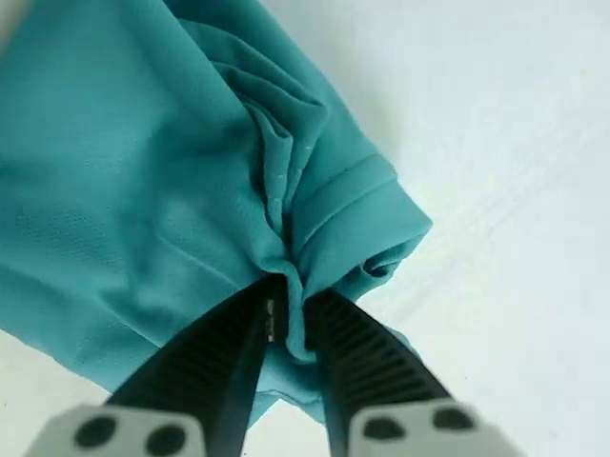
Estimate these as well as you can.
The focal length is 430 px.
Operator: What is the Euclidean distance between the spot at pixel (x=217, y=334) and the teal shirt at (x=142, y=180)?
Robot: ~0.077 meters
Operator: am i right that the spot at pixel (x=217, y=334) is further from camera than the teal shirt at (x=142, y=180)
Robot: no
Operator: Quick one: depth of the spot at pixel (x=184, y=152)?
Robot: ~0.153 meters
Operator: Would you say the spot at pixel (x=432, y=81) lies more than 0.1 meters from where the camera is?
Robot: yes
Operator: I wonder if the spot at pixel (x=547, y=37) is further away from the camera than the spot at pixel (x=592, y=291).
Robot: no
